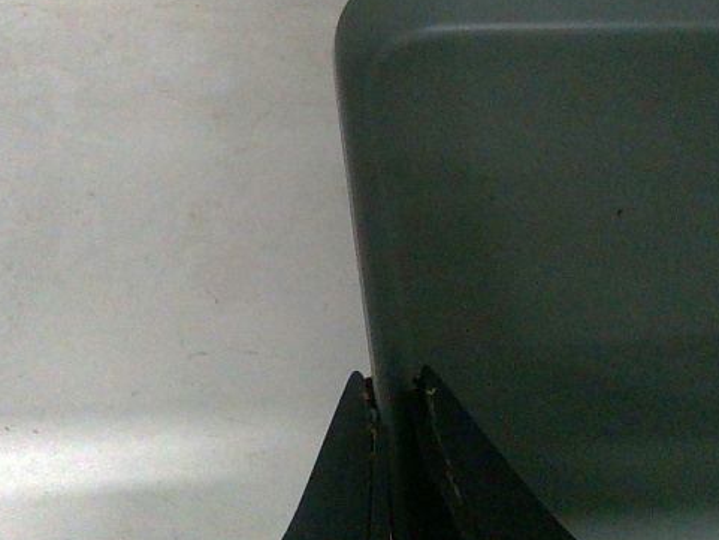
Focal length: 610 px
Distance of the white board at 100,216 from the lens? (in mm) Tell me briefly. It's roughly 205 millimeters from the lens.
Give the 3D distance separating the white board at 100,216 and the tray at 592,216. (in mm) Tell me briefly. Roughly 158 millimeters in a straight line.
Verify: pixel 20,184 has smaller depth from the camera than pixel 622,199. no
